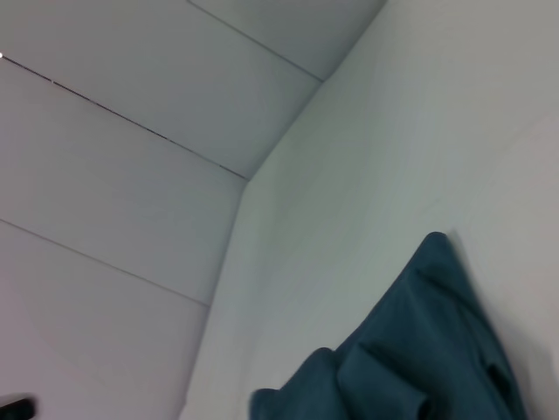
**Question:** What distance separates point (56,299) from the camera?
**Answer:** 1.045 metres

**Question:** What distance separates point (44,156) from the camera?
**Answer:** 1.182 metres

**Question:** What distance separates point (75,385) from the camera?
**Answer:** 0.976 metres

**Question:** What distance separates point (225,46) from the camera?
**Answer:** 1.132 metres

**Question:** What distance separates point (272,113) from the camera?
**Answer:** 1.255 metres

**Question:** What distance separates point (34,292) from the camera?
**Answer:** 1.031 metres

